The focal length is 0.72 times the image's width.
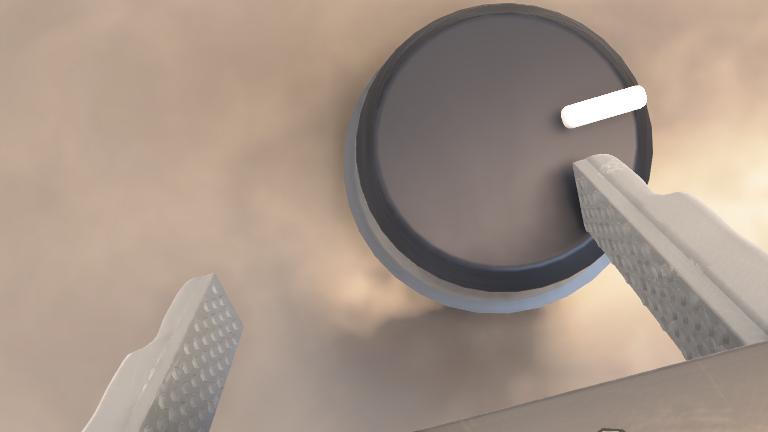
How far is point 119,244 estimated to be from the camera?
0.221m

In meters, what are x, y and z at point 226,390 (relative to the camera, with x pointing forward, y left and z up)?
(0.213, 0.060, -0.067)

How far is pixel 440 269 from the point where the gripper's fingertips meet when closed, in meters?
0.015

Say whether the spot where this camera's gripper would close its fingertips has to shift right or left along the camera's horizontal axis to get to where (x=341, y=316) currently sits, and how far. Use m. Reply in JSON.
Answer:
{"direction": "left", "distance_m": 0.020}

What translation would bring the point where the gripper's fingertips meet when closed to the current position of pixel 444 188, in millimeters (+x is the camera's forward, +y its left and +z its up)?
(3, -13, 17)

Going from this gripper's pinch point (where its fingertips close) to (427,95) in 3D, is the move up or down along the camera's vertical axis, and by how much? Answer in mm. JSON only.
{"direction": "up", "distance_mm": 43}

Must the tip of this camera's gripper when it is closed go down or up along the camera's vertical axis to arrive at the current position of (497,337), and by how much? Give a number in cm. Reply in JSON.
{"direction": "down", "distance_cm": 3.5}

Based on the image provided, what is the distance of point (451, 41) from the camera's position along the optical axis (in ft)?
0.519

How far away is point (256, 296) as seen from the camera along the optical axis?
0.701ft

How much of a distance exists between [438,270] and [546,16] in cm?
7.9

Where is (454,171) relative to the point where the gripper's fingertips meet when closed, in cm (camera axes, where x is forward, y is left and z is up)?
(0.3, -1.6, 2.2)

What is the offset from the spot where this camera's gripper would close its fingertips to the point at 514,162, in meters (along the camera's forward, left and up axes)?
(0.002, -0.032, 0.024)

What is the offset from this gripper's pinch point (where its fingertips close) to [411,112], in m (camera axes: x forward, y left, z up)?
(0.006, -0.004, 0.039)

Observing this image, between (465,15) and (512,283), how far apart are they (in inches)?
3.08

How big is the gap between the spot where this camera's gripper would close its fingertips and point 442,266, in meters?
0.015

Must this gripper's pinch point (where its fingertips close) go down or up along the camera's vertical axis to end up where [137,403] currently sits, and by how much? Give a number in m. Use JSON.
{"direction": "down", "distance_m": 0.028}

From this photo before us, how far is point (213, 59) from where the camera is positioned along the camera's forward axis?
22.2 centimetres

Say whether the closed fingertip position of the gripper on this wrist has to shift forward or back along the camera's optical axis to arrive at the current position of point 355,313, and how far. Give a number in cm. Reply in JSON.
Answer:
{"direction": "forward", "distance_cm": 5.7}

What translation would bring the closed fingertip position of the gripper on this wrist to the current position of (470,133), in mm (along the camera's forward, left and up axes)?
(3, -21, 32)

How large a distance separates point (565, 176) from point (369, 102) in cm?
6.0
